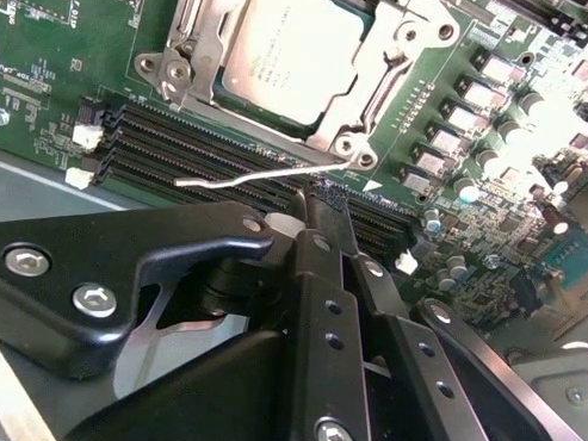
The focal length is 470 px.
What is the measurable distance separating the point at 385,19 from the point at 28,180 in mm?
163

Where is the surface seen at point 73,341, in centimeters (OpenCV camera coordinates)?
(-3.1, 1.7, 6.5)

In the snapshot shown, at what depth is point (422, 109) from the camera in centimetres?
19.2

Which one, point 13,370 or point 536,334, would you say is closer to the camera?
point 13,370

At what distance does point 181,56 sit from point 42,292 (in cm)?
13.0

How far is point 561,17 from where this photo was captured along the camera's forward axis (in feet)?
0.545

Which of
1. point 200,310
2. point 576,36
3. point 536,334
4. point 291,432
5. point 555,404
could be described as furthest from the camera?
point 536,334

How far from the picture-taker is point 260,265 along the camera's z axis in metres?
0.111

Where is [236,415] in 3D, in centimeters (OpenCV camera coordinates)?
(-0.8, 2.9, 6.8)

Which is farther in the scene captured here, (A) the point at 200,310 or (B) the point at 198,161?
(B) the point at 198,161

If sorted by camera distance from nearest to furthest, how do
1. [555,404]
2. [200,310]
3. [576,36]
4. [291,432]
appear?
[291,432], [200,310], [576,36], [555,404]

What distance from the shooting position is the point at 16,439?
0.065 m

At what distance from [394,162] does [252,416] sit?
15.6 centimetres

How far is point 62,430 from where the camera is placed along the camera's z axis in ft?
0.200

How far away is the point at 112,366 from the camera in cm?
7.3

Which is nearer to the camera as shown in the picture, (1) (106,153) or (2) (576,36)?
(2) (576,36)

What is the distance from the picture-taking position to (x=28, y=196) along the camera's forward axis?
0.654 feet

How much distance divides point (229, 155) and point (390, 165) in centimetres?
7.0

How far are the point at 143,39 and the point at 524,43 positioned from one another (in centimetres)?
14.1

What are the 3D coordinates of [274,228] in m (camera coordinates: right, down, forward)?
(-0.005, 0.002, 0.128)

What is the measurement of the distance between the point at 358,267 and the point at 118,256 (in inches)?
2.52

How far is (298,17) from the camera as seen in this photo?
0.165 m

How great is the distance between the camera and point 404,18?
0.548ft
